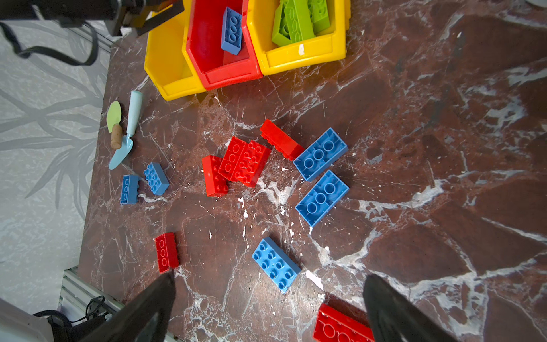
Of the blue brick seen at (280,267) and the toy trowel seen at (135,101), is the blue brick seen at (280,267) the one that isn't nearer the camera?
No
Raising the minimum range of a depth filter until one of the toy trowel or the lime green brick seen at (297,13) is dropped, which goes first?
The lime green brick
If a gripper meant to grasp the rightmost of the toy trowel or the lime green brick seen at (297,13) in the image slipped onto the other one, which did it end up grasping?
The toy trowel
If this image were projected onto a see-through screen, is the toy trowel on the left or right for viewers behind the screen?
Right
